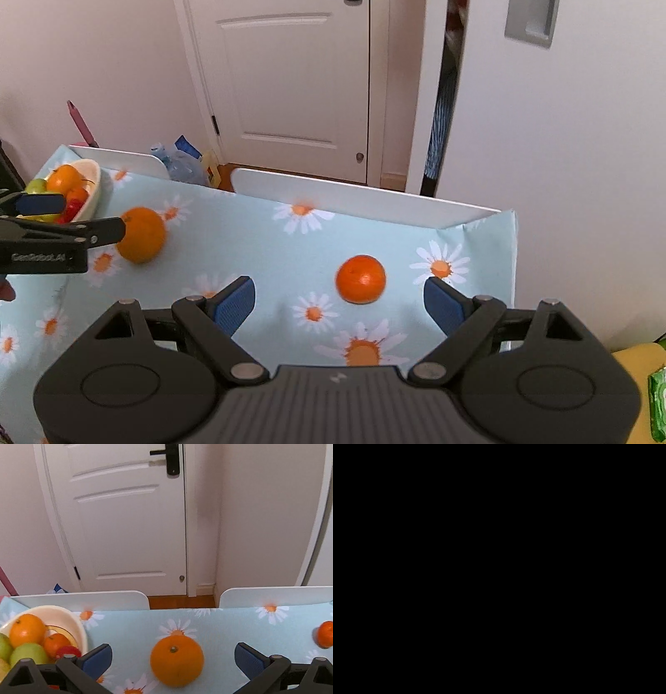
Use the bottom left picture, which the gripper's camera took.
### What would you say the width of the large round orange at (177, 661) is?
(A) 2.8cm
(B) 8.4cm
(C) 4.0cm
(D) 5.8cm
D

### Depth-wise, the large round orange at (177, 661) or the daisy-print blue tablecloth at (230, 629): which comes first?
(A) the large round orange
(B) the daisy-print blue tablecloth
A

